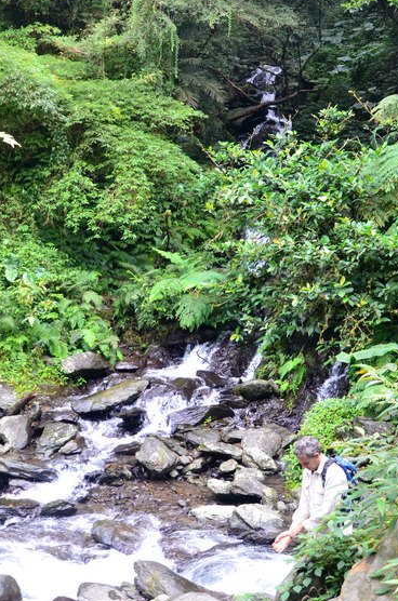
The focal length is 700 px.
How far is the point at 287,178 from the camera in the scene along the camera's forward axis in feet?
34.6

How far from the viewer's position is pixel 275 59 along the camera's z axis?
1922cm

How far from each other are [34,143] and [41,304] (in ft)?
12.3

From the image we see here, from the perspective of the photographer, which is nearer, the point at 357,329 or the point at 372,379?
the point at 372,379

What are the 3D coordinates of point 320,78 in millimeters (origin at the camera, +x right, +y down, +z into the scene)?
(3096, -5685, 18185)

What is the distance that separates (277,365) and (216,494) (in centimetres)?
257

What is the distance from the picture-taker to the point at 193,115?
539 inches

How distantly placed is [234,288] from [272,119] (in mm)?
8876

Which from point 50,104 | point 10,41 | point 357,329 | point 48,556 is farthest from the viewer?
point 10,41

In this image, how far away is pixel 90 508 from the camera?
27.7 feet

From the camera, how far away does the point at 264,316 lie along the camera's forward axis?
1123cm

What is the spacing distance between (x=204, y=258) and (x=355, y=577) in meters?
8.92

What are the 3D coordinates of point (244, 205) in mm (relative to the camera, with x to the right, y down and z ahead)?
(708, -1474, 11014)

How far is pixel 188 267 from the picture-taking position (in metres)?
12.5

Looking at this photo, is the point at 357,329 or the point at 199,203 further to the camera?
the point at 199,203

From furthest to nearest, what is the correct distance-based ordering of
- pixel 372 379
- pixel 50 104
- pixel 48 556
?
pixel 50 104 > pixel 48 556 > pixel 372 379

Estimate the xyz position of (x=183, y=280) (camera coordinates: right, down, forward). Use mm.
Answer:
(-267, -333, 11698)

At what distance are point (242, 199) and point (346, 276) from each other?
194 cm

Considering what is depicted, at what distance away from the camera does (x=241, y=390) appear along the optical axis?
1057 centimetres

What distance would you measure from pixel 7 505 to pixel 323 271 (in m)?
5.12

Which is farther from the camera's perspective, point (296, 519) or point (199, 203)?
point (199, 203)

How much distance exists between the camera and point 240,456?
9.16 metres

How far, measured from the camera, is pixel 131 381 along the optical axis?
10978 millimetres
